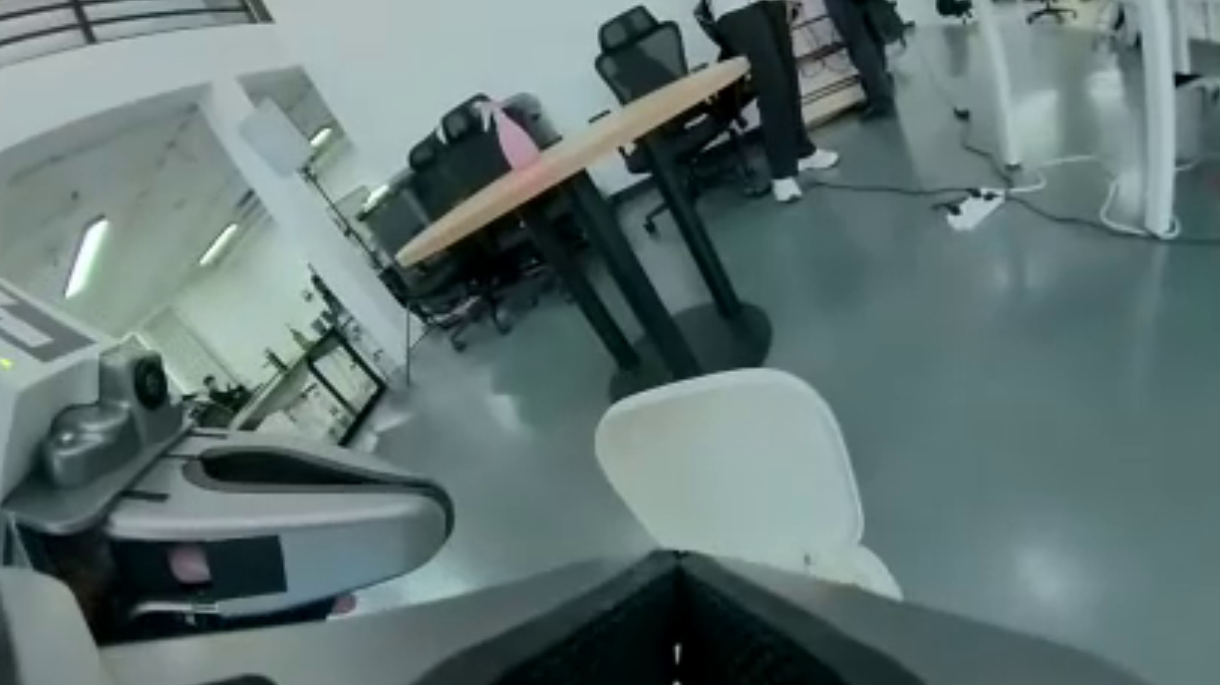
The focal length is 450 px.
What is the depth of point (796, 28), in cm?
254.3
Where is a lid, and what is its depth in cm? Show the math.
Position in the image: (731, 474)
Edge pixels: (596, 431), (859, 488)
Apparent span = sqrt((859 - 596)^2 + (488 - 431)^2) = 269 px
Physical span: about 20.8 cm
Depth = focal length * physical span / apparent span = 450 * 20.8 / 269 = 34.8 cm
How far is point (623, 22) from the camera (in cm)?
213.5
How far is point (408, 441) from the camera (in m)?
1.967
